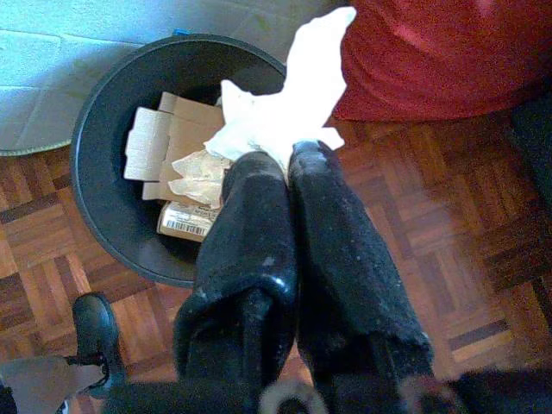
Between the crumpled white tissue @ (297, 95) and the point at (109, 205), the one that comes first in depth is the crumpled white tissue @ (297, 95).
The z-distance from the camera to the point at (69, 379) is 51.0 cm.
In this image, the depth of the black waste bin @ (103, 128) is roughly 42.8 cm.
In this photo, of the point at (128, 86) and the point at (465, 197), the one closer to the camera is the point at (128, 86).
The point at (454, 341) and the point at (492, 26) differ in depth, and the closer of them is the point at (492, 26).
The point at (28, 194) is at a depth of 67.9 cm.
